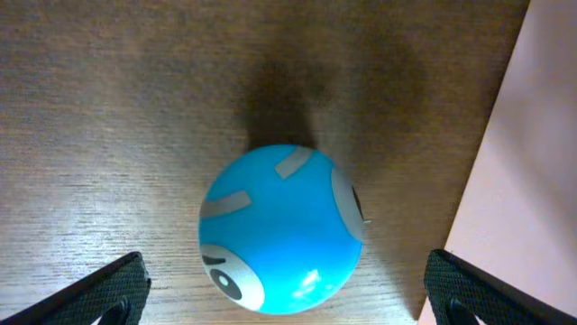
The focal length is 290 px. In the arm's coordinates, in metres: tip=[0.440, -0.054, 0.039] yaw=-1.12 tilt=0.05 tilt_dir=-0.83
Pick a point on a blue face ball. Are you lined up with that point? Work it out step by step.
Blue face ball: pixel (281, 226)
Spot straight below the gripper: (286, 267)
Offset right in the picture ≈ -0.002 m
Offset up in the picture ≈ 0.020 m
Picture right, in the arm's axes = (cos(yaw), sin(yaw)) = (cos(-1.12), sin(-1.12)) = (0.436, -0.900)
Picture up, in the arm's axes = (-sin(yaw), cos(yaw)) = (0.900, 0.436)
Move = offset right · picture right + offset up · picture up = -0.002 · (0.436, -0.900) + 0.020 · (0.900, 0.436) = (0.017, 0.011) m
Goal = tip + move = (0.440, -0.054) + (0.017, 0.011) = (0.457, -0.043) m
Distance to move = √(0.017² + 0.011²) = 0.02025 m
Lined up (within 0.02 m)? 0.02025 ≥ 0.02, so no
